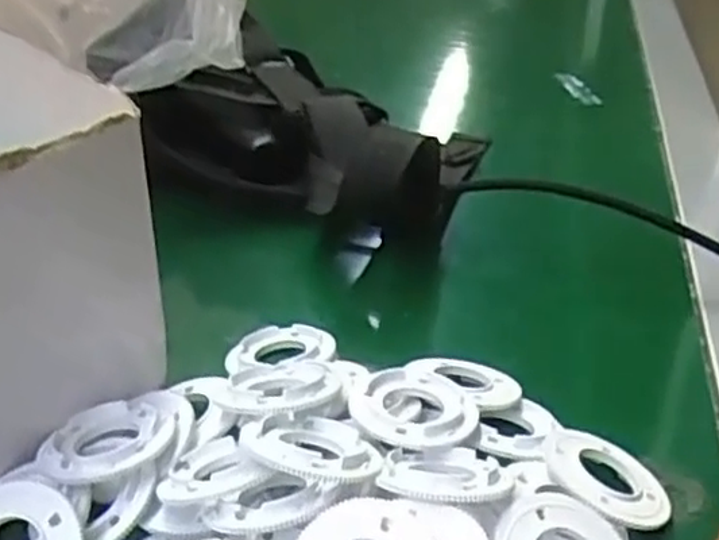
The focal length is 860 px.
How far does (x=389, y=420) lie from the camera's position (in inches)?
11.25

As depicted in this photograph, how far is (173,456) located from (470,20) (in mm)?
1274

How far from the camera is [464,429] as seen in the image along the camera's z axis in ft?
0.942

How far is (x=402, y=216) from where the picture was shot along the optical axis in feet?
1.441

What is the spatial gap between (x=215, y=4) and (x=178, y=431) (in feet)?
0.707

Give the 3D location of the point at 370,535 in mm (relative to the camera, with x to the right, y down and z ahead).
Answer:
(3, 74, 240)

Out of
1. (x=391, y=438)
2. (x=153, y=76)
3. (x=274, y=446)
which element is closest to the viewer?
(x=274, y=446)

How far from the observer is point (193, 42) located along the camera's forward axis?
402 mm

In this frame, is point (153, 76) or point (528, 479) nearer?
point (528, 479)

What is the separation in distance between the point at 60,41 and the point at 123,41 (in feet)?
0.131

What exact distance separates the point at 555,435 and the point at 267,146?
24.0cm

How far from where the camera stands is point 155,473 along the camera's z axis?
0.887 ft

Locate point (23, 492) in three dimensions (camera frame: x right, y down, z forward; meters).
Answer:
(-0.099, 0.065, 0.251)

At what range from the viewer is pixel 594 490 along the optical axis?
0.271 meters

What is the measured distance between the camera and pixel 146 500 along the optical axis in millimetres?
263

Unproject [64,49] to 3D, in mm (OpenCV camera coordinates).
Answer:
(-134, -100, 388)

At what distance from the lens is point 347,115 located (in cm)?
41.7

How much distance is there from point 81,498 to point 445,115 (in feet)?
3.773

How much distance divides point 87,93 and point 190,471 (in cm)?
13.5

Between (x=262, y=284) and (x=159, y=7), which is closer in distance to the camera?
(x=159, y=7)

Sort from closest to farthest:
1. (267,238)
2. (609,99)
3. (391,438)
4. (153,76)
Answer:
(391,438)
(153,76)
(267,238)
(609,99)

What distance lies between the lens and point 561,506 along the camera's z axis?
0.849 feet

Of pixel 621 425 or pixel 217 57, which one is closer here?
pixel 217 57
